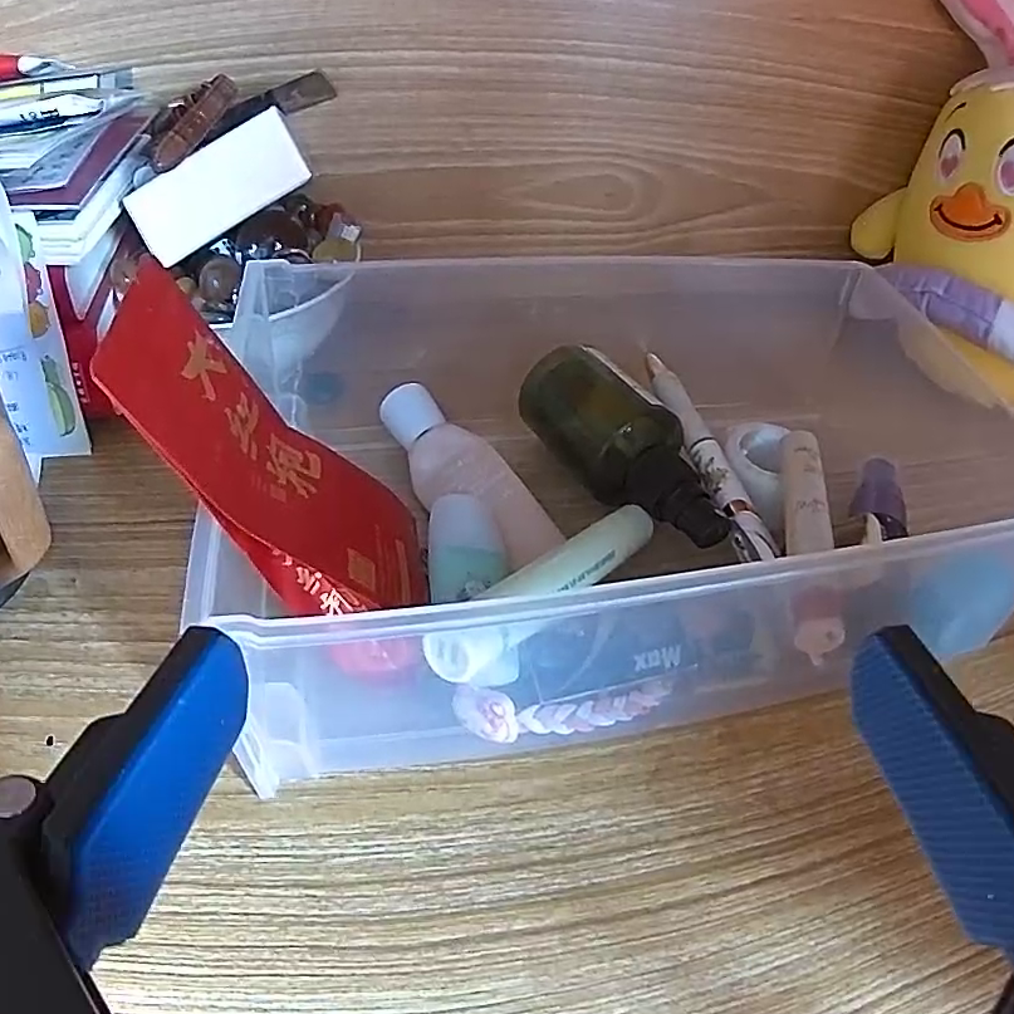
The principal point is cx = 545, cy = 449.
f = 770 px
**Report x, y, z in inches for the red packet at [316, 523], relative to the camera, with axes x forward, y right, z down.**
7.5, -2.3, 1.0

